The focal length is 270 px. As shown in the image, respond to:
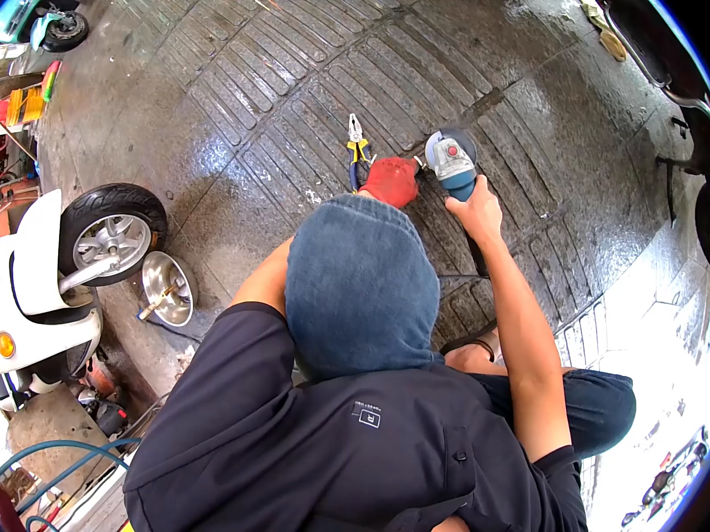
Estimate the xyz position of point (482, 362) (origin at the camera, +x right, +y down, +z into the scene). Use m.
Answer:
(0.287, 0.212, 0.534)

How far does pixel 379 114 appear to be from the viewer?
52.5cm

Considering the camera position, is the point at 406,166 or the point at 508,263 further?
the point at 406,166

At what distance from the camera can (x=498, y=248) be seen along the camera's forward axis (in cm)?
38.5

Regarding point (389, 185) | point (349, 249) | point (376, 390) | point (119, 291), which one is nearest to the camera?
point (349, 249)

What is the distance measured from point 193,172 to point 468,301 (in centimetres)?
81.1

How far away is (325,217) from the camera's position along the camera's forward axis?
212 millimetres

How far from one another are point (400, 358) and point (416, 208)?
0.385m

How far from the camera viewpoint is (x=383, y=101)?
51.4 centimetres

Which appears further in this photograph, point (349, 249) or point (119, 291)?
point (119, 291)

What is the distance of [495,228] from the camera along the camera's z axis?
41.0 centimetres

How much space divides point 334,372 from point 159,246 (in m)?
0.752

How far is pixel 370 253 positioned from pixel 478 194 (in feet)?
1.094

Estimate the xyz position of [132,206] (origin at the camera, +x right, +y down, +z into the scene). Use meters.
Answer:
(-0.550, -0.149, 0.501)

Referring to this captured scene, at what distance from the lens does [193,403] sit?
0.157m

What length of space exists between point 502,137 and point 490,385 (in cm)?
49.8

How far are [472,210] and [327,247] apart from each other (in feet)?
1.063

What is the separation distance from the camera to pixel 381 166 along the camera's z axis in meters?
0.453

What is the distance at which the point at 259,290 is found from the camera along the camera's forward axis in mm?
287

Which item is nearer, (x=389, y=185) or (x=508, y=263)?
(x=508, y=263)

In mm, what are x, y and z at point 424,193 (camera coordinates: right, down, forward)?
(154, -158, 568)

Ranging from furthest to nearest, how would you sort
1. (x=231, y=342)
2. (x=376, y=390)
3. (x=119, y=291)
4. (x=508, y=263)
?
(x=119, y=291)
(x=508, y=263)
(x=376, y=390)
(x=231, y=342)

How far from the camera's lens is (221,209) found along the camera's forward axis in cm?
66.7
